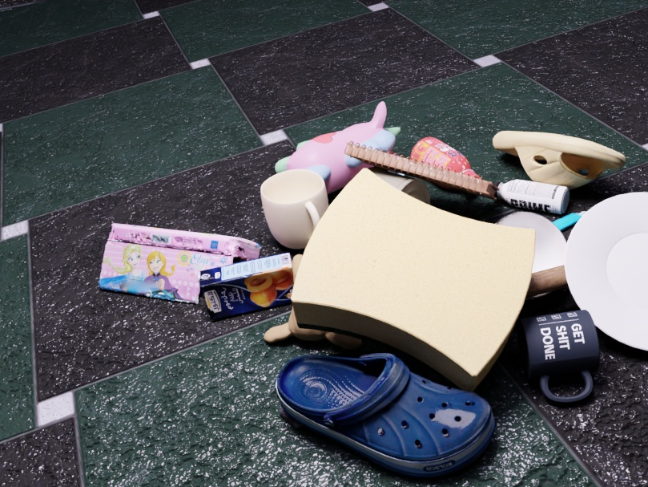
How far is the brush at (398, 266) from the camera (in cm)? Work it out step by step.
Edge pixels: (311, 236), (518, 317)
Real size across the line of sight: about 25.8 cm
Apparent size = sqrt((518 - 311)^2 + (317 - 236)^2) = 222 px
Focal length: about 730 px
Distance = focal length * real size / apparent size = 730 * 25.8 / 222 = 84.8 cm
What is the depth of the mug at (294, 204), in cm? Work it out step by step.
Edge pixels: (294, 169), (294, 249)
Real size across the line of sight: about 12.1 cm
Apparent size = 249 - 169 = 80 px
Distance = focal length * real size / apparent size = 730 * 12.1 / 80 = 110.4 cm
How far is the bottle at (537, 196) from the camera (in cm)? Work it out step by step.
Edge pixels: (496, 190), (569, 201)
Real size across the line of sight: about 11.2 cm
Apparent size = sqrt((569 - 496)^2 + (201 - 190)^2) = 74 px
Distance = focal length * real size / apparent size = 730 * 11.2 / 74 = 110.5 cm
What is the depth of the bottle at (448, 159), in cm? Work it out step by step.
Edge pixels: (410, 153), (478, 175)
Real size across the line of sight: about 11.6 cm
Apparent size = sqrt((478 - 410)^2 + (175 - 153)^2) = 71 px
Distance = focal length * real size / apparent size = 730 * 11.6 / 71 = 119.3 cm
